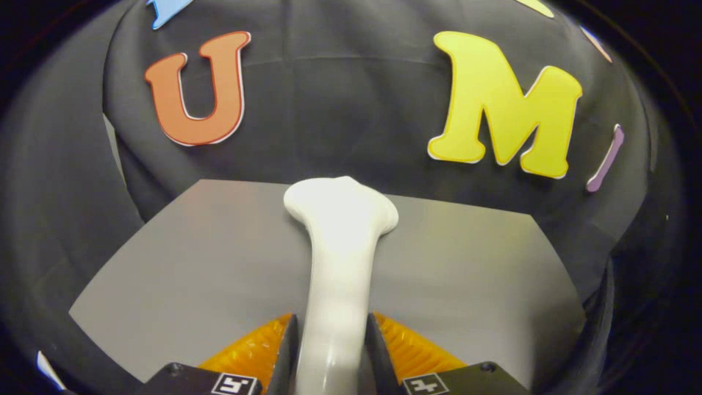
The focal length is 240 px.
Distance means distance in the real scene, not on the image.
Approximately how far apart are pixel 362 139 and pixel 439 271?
328mm

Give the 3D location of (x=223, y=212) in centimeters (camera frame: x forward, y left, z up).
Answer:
(22.0, 13.2, -1.4)

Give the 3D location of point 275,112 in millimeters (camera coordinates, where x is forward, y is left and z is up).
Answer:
(401, 137, 187)

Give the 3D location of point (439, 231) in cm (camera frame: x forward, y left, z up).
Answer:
(21.1, -8.4, -3.5)

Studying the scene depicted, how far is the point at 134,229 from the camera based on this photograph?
479 millimetres

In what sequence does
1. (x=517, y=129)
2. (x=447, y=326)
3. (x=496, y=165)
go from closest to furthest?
1. (x=447, y=326)
2. (x=517, y=129)
3. (x=496, y=165)

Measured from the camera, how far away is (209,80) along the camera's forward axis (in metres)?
0.35

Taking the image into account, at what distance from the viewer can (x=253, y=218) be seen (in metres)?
0.21

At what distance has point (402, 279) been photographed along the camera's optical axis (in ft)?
0.52

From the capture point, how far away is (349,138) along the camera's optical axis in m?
0.43

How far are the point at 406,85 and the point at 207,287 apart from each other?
429 mm

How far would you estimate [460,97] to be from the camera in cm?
35.3

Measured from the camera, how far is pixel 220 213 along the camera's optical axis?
0.713 feet

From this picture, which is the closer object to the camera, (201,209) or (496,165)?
(201,209)

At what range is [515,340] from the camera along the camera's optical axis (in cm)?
9.9

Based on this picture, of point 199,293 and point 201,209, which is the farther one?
point 201,209

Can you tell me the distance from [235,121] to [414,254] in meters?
0.42

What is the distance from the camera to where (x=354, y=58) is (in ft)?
1.12

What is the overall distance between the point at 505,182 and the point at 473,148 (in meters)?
0.13

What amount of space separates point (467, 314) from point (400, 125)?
370 mm

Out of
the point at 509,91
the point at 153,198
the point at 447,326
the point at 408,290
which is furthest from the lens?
the point at 153,198

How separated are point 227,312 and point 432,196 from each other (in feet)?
1.50
